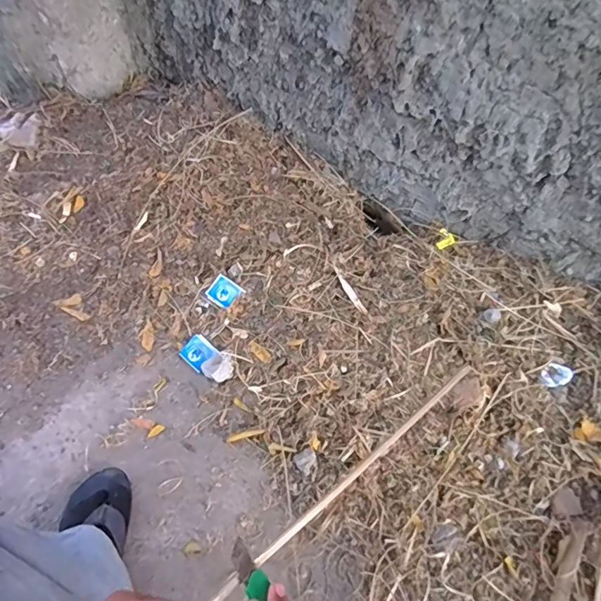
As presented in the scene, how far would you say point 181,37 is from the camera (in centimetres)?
108.9

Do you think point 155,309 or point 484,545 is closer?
point 484,545

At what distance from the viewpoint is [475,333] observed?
0.91 metres

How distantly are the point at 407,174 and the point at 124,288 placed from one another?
660mm

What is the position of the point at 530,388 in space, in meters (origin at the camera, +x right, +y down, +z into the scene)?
(0.424, 0.162, 0.849)

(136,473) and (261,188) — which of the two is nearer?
(136,473)

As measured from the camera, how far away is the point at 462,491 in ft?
2.55

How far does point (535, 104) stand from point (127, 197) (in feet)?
2.79

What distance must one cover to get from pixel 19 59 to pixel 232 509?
1139 millimetres

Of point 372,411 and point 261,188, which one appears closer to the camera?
point 372,411

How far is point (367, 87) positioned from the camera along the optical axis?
3.015ft

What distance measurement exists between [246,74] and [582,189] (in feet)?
2.48

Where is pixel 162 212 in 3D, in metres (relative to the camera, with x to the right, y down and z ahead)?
(-0.310, -0.198, 1.037)

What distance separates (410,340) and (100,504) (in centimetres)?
61.4

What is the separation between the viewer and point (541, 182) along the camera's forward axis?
33.45 inches

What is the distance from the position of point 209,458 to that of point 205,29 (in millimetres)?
921

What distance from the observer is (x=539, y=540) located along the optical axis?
74.1 centimetres

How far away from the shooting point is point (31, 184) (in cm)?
108.0

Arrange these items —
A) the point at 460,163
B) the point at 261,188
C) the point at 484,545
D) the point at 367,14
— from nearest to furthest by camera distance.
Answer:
the point at 484,545 < the point at 367,14 < the point at 460,163 < the point at 261,188

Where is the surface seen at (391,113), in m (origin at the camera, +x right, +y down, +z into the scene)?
(0.183, -0.376, 0.925)

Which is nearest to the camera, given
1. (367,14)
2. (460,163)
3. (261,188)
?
(367,14)

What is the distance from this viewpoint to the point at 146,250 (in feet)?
3.32

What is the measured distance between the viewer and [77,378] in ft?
2.92
